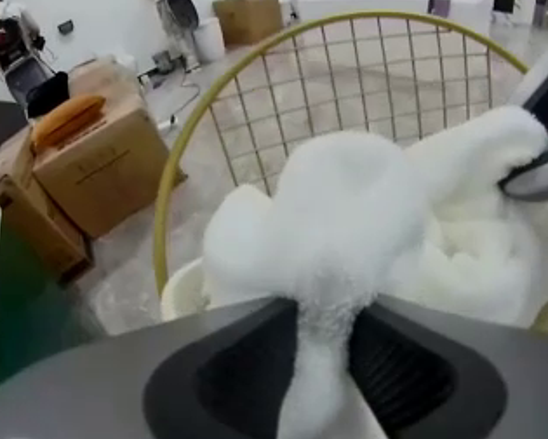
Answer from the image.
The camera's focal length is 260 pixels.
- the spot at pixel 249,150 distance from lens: 135.0 cm.
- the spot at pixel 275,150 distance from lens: 130.6 cm.
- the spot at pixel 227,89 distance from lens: 202.3 cm.
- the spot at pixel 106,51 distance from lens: 242.0 cm.
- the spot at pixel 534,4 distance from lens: 147.7 cm.
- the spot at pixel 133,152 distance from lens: 107.5 cm.
